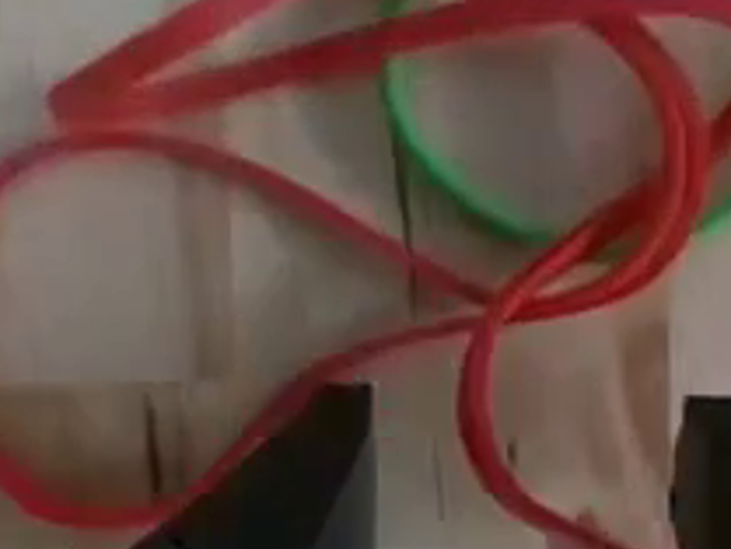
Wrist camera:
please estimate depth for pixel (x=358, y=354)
11.0 centimeters.
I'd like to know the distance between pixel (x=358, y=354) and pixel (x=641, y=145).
3.5 centimeters.
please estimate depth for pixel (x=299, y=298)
10.9 centimeters.
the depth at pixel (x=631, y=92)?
11.1 centimeters.
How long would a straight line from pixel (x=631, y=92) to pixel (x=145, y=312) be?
5.2 centimeters.
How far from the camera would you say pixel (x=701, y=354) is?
11.3 centimeters.
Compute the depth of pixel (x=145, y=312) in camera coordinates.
10.8 centimeters.
